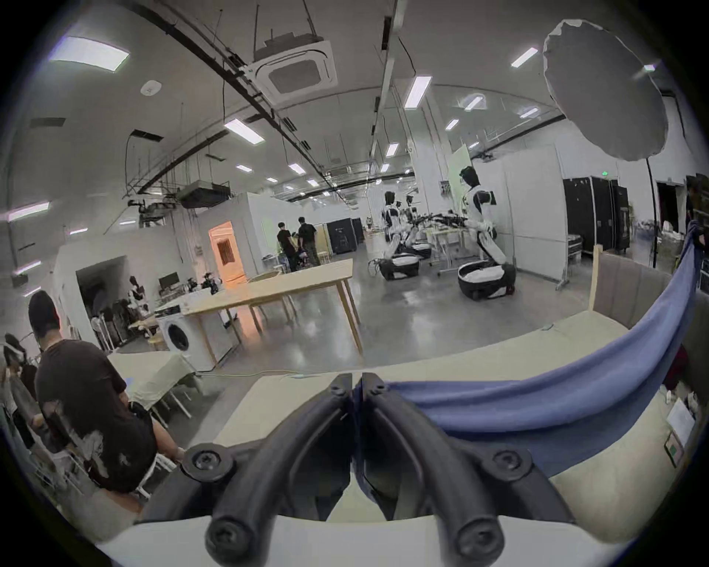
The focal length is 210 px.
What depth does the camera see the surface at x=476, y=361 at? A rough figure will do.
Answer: roughly 0.8 m
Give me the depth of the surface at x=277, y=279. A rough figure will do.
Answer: roughly 2.1 m
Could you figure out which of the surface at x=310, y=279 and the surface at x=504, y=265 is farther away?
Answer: the surface at x=504, y=265
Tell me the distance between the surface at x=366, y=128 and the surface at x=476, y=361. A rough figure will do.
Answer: roughly 8.2 m
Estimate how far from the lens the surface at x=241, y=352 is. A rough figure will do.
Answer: roughly 2.2 m
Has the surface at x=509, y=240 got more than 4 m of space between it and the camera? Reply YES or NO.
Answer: NO
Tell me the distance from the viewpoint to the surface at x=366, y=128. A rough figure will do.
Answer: roughly 6.3 m
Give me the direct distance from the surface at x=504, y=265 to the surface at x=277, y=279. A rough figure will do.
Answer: roughly 2.5 m
